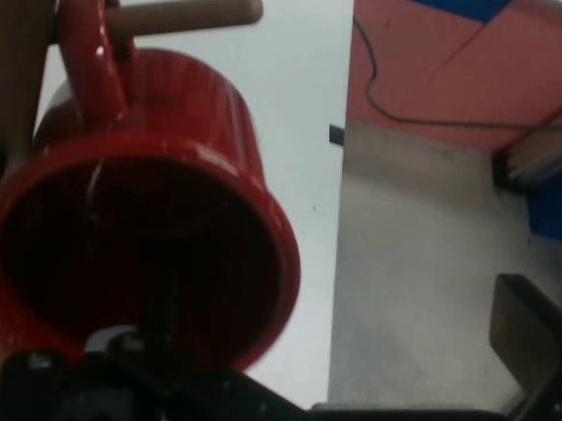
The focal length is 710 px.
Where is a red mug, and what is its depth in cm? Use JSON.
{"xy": [138, 188], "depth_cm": 29.1}
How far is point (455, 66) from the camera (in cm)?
113.2
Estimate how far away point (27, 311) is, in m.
0.237
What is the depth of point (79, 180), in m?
0.288
